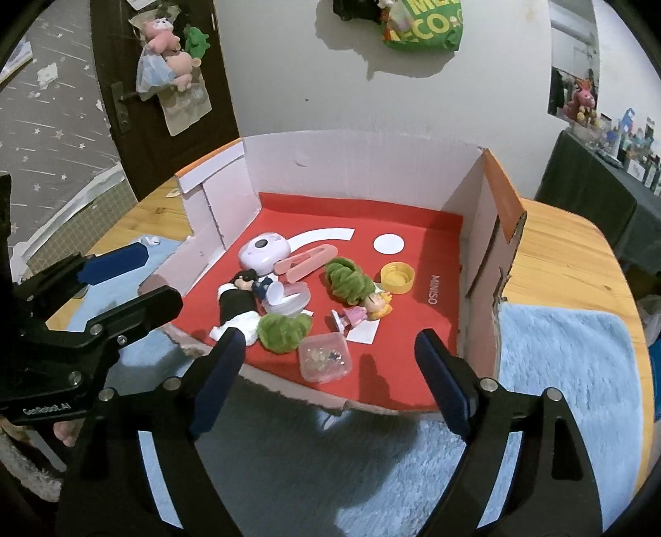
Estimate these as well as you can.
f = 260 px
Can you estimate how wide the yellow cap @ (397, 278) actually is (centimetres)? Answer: approx. 3.2 cm
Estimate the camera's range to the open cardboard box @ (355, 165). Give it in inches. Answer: approx. 10.2 in
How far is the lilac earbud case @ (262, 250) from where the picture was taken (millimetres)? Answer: approx. 240 mm
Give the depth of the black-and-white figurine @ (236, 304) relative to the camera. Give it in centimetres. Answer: approx. 19.4 cm
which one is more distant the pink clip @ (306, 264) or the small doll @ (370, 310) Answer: the pink clip
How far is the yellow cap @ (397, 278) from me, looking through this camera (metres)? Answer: approx. 0.221 m
